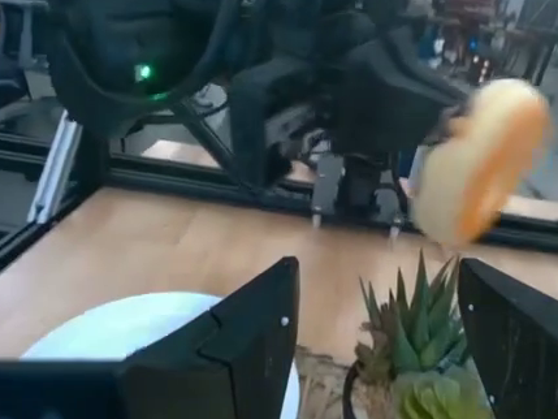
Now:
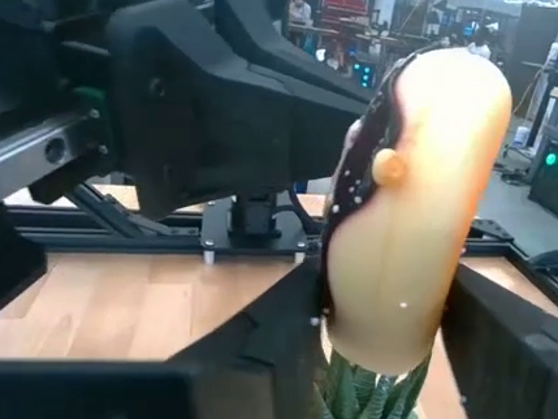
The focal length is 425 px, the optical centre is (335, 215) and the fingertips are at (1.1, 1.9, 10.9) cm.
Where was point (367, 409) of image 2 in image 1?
[435, 339]
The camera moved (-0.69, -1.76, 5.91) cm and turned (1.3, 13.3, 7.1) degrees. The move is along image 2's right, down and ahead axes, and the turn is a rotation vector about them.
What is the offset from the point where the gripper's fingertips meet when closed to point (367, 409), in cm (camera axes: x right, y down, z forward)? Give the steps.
Match in image 1: (435, 339)
Lens distortion: small
Corrected for the turn = (435, 339) rotated by (-1.3, -13.3, -7.1) degrees = (350, 339)
Shift in y = 339 - 409 = -70 px
Pixels from centre = 339 - 215 = 124 px
Depth = (focal length * move down - pixels from centre * move ahead) / shift = (425 * (-1.76) - 124 * 5.91) / (-70) = (-748 - 732.84) / (-70) = -1480.84 / (-70) = 21.2 cm
Right of the camera = (x - centre x) * depth / focal length = (367 - 335) * 21.2 / 425 = 1.6 cm
Down from the camera = (y - centre y) * depth / focal length = (409 - 215) * 21.2 / 425 = 9.7 cm
From the fingertips = (right, down, depth) - fingertips = (1.6, 9.7, 21.2) - (1.1, 1.9, 10.9) = (0.5, 7.8, 10.3) cm
Would closing now pinch that exact spot? no
